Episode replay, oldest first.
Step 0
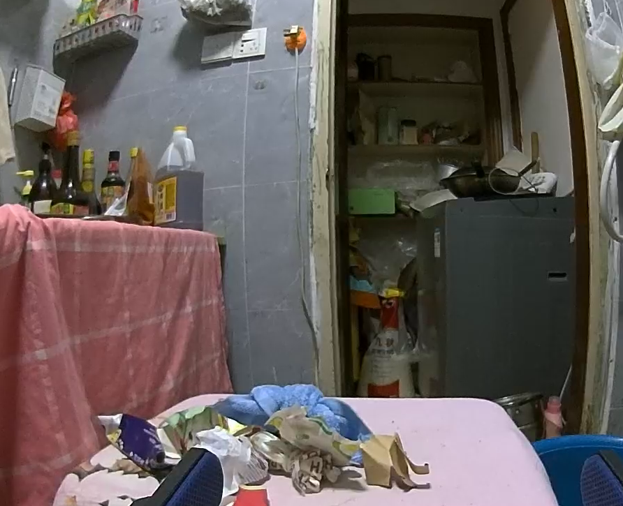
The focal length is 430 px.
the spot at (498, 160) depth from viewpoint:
6.9 feet
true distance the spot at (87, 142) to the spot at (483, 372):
4.7 feet
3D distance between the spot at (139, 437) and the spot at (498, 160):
7.2 feet
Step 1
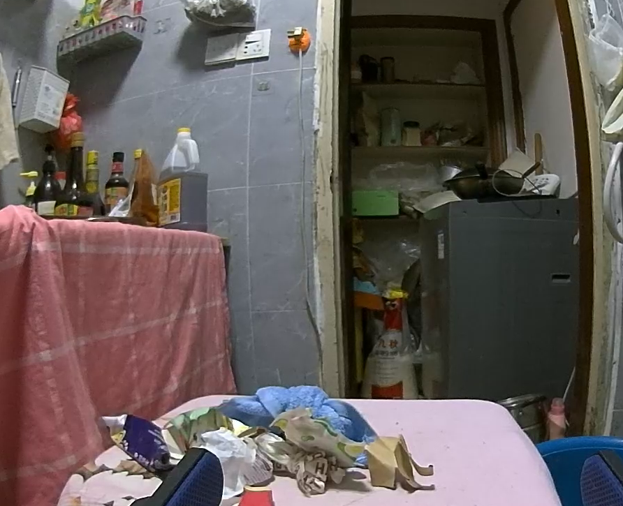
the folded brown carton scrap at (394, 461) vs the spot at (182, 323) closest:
The folded brown carton scrap at (394, 461)
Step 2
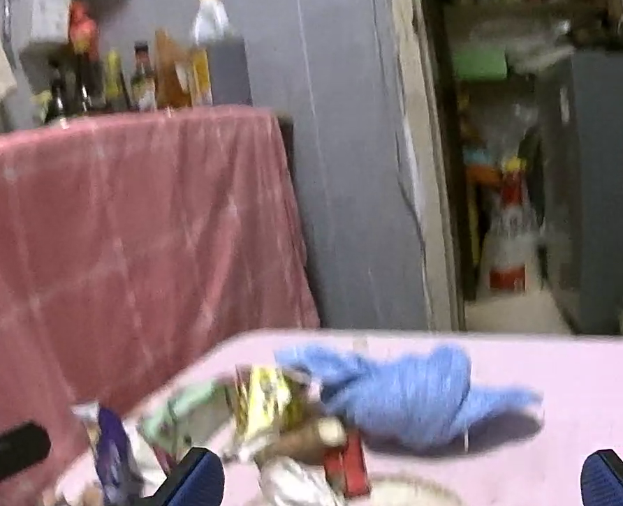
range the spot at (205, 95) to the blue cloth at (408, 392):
2.0 feet
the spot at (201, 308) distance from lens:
1.6 feet
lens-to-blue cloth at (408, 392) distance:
0.7 feet
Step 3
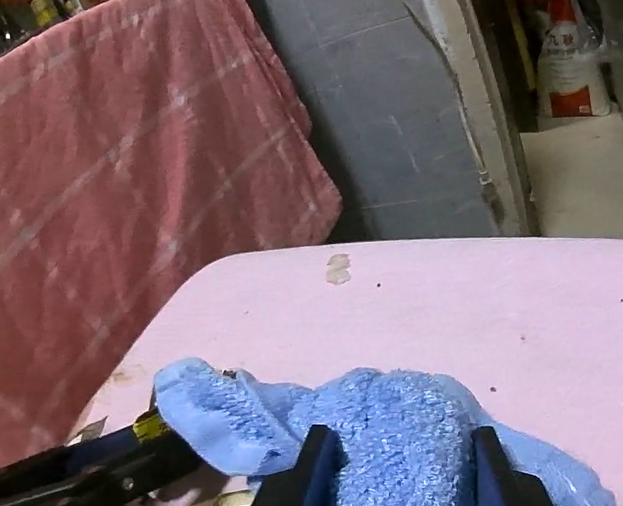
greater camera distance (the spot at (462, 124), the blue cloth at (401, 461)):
The spot at (462, 124)
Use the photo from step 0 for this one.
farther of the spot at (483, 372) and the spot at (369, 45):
The spot at (369, 45)
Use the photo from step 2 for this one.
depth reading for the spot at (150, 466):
0.8 feet
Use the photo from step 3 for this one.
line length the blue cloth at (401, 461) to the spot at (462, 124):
1.9 feet
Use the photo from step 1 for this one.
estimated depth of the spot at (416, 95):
7.4 feet
